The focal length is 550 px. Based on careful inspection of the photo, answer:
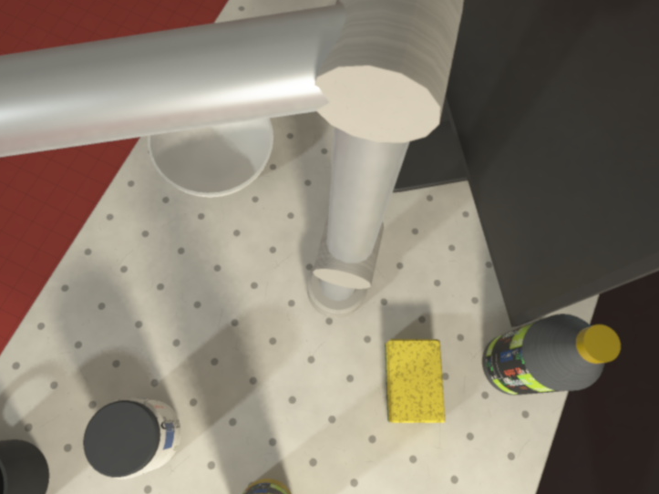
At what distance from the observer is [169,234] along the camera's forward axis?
25.78 inches

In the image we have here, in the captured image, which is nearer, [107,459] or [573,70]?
[573,70]

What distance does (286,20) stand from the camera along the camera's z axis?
20.9cm

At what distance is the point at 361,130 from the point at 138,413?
38.5 cm

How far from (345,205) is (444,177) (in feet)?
1.23

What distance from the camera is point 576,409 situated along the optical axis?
1146 mm

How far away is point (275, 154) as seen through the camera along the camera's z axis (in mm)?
693

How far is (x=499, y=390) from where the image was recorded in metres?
0.62

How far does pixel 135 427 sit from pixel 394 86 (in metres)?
0.42

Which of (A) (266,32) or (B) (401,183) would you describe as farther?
(B) (401,183)

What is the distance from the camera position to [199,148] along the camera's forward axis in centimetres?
68.5

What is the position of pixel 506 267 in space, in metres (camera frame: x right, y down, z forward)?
(0.175, 0.020, 0.547)

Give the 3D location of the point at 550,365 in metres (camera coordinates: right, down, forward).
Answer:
(0.194, 0.105, 0.487)

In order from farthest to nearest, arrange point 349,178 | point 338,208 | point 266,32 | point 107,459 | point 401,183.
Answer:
point 401,183
point 107,459
point 338,208
point 349,178
point 266,32

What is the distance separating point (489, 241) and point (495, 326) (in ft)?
0.41

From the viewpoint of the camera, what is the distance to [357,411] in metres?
0.61

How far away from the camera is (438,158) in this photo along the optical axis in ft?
2.28
